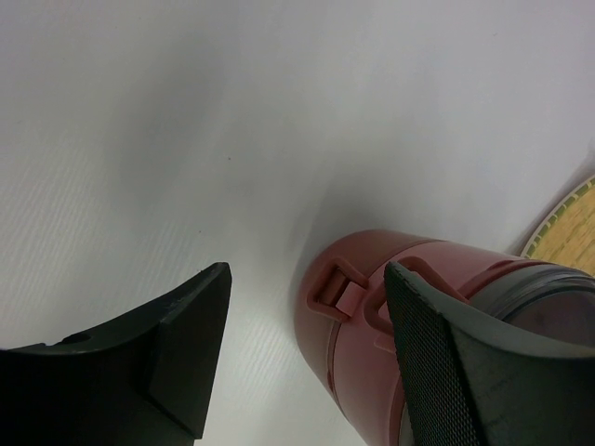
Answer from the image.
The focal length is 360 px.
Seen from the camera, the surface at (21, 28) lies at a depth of 0.229 metres.
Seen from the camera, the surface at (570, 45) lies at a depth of 0.391 metres.
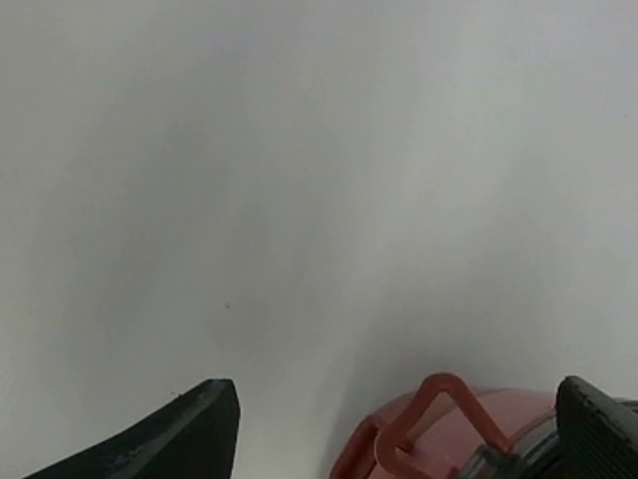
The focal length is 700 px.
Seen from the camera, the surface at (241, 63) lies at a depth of 0.399 metres.
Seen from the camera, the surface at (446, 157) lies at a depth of 0.421 metres.
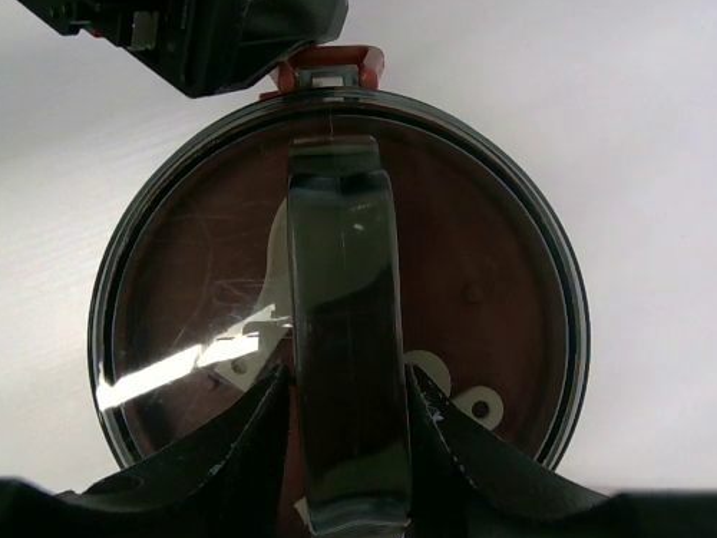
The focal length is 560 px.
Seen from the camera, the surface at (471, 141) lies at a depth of 0.159 metres.
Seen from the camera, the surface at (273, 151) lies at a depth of 0.157 metres.
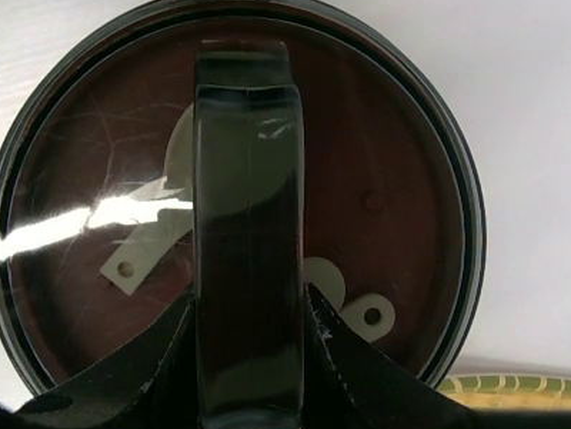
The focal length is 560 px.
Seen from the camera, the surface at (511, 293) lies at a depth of 0.365 metres.
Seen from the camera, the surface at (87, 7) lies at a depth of 0.311 metres.
